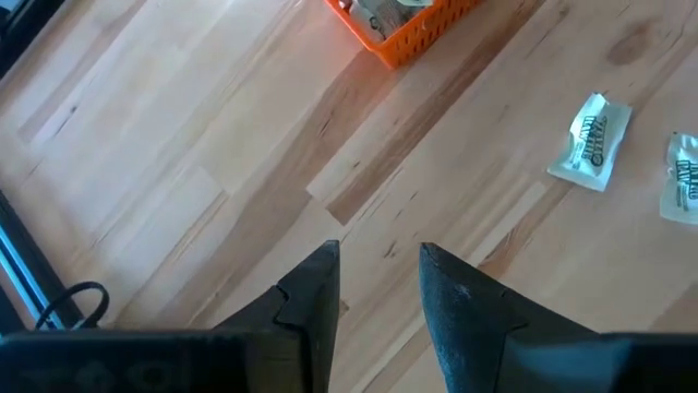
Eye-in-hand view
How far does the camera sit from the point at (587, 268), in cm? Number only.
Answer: 22
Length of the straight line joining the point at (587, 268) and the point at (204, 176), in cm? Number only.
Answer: 30
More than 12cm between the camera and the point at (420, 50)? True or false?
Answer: true
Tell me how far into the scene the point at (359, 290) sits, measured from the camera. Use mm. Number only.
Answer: 256
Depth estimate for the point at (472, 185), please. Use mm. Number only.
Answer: 248
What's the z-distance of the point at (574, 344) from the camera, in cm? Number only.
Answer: 4
